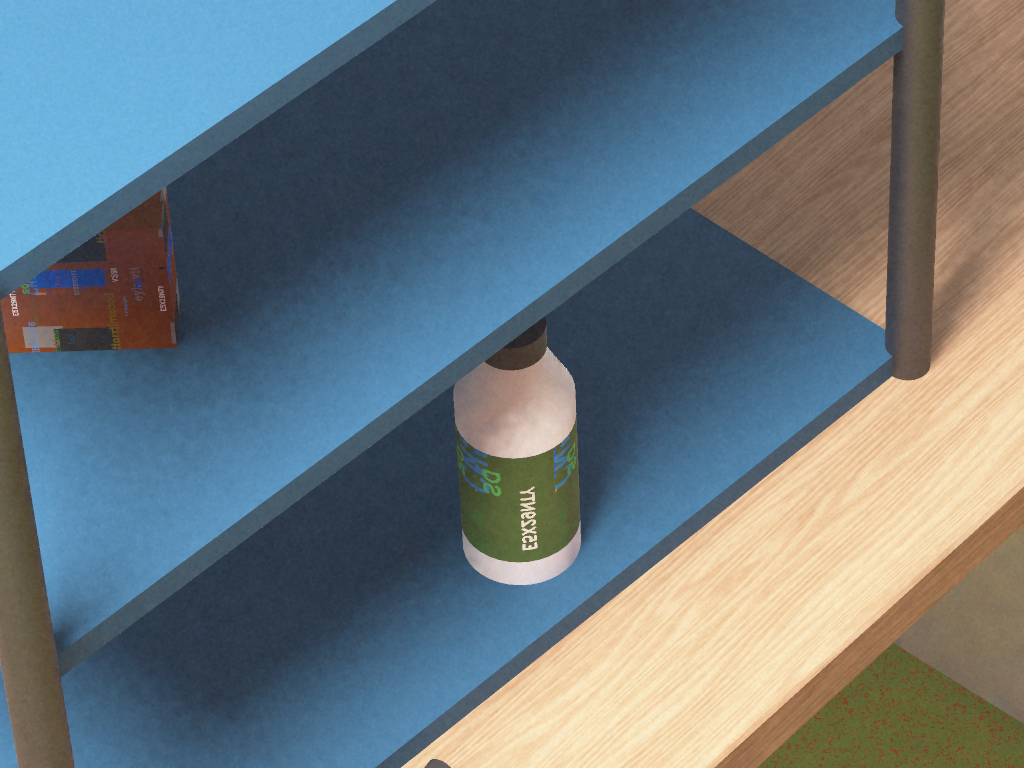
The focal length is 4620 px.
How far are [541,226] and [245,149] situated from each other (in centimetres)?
13.5

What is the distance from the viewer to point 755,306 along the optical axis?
2154 millimetres

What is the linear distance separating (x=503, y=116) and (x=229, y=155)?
0.117 metres

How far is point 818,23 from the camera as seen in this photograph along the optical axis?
6.522 feet

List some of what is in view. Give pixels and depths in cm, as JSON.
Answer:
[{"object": "bottle", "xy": [518, 463], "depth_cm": 198.1}]

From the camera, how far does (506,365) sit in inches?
76.96

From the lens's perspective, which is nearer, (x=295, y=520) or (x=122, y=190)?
(x=122, y=190)

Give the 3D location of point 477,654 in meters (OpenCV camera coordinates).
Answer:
(-0.015, 0.118, 2.009)

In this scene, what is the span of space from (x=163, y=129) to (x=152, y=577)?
20.5 centimetres

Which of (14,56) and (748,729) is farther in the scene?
(748,729)

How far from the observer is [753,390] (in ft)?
6.941

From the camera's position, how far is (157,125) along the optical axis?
1.657 m

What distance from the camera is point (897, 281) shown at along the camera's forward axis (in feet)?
6.864

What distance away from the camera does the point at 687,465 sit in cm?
208.4

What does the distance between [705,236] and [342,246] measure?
0.330 m

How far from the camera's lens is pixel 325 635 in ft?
6.626

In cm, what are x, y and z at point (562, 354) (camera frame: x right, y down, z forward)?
(2.3, -1.4, 213.6)

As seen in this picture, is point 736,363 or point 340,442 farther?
point 736,363
